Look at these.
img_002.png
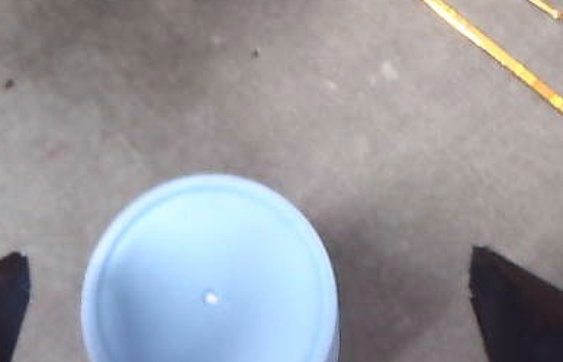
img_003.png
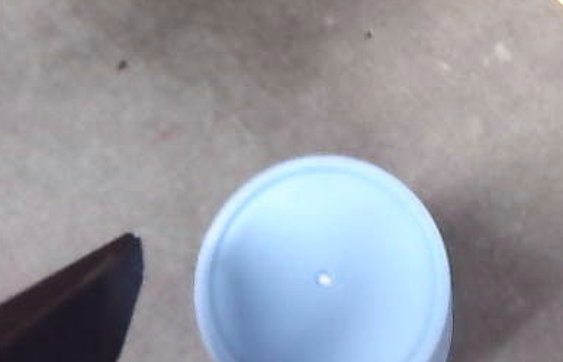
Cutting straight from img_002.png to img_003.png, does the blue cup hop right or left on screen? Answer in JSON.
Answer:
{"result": "right"}
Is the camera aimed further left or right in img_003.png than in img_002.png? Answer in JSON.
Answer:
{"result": "left"}
